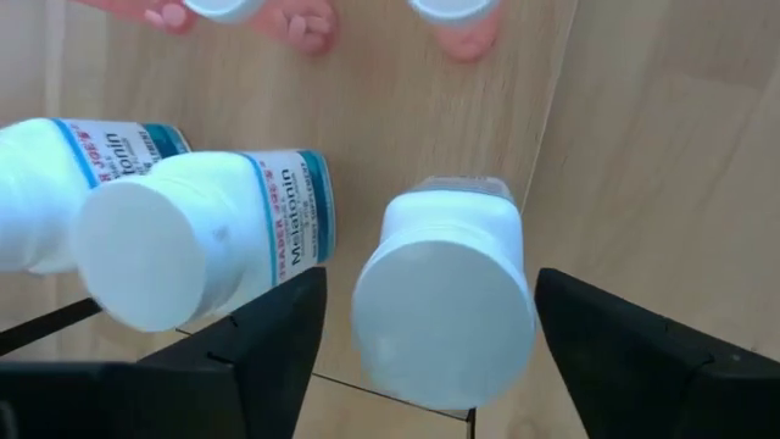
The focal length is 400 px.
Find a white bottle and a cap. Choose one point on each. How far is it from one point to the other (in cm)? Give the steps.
White bottle: at (199, 232), depth ≈ 9.9 cm
Cap: at (152, 239), depth ≈ 9.8 cm
Offset across the image ≈ 1.1 cm
Depth offset = 9.9 - 9.8 = 0.1 cm
Straight-line distance = √(offset across the image² + depth offset²) = √(1.1² + 0.1²) = 1.1 cm
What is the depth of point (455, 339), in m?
0.089
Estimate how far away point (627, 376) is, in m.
0.069
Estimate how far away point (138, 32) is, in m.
0.177
